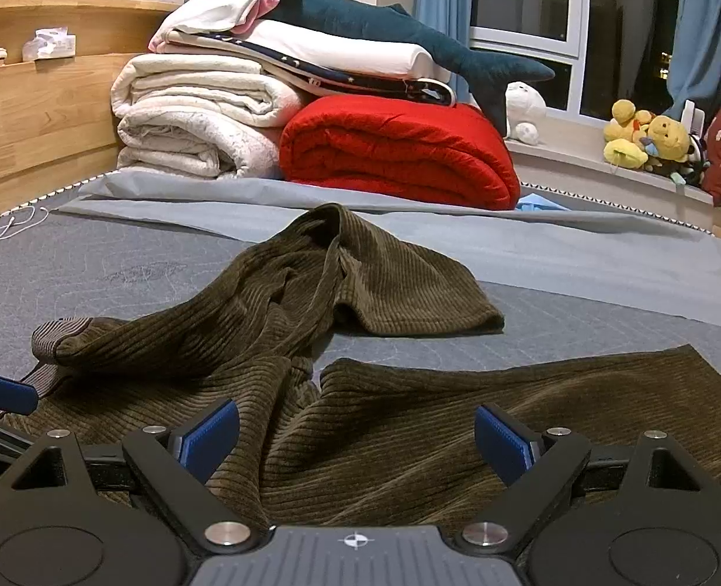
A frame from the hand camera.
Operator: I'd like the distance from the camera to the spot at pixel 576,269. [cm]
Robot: 71.7 cm.
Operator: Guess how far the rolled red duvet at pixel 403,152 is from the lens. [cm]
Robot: 93.2 cm.
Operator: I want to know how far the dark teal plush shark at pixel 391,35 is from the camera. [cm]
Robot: 103.1 cm.
